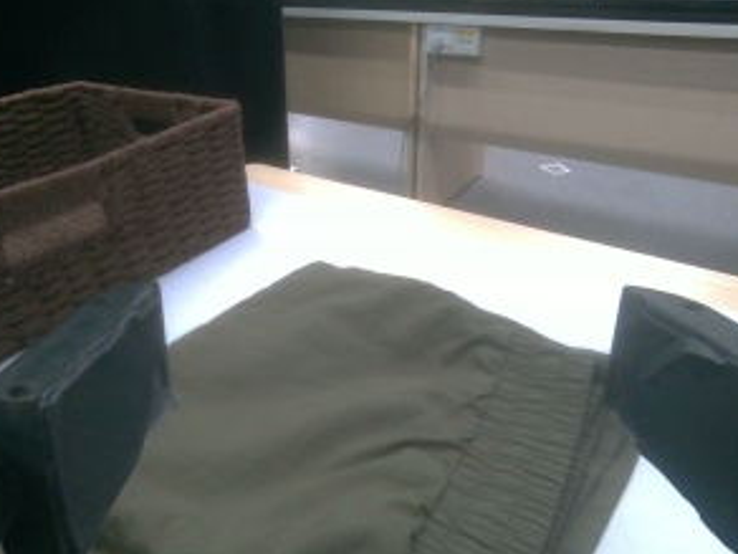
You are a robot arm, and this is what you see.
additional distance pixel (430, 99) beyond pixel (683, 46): 1.4 feet
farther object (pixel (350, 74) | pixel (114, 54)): pixel (350, 74)
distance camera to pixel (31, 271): 1.2 feet
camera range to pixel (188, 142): 1.5 feet
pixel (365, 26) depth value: 5.9 feet
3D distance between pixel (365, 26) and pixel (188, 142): 5.0 feet
